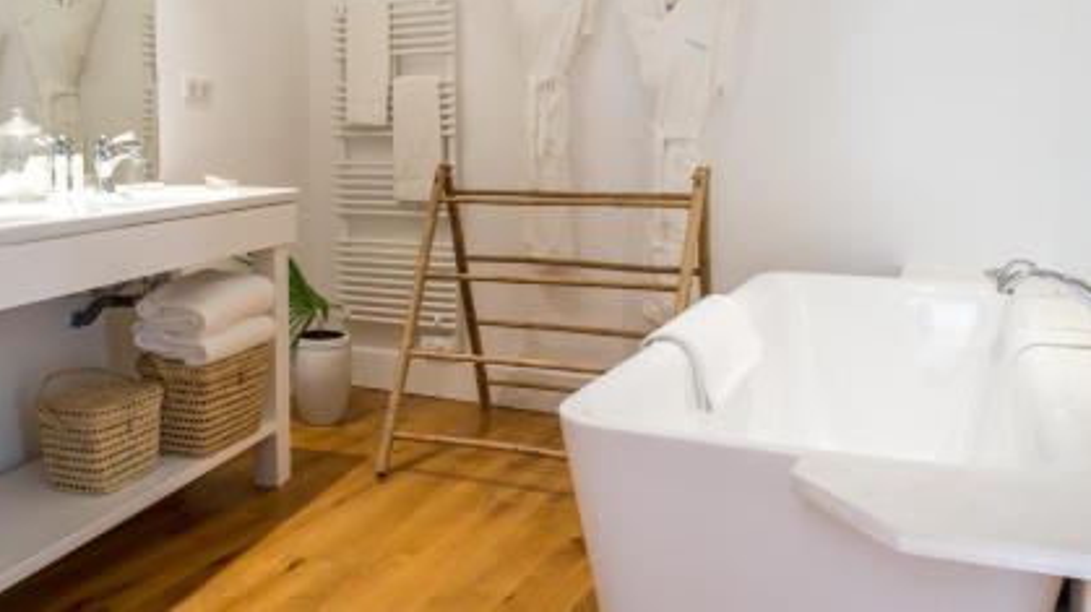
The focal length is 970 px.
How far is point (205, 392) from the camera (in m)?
2.377
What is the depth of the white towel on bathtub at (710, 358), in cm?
199.1
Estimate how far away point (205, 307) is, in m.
2.340
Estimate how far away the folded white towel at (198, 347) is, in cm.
232.8
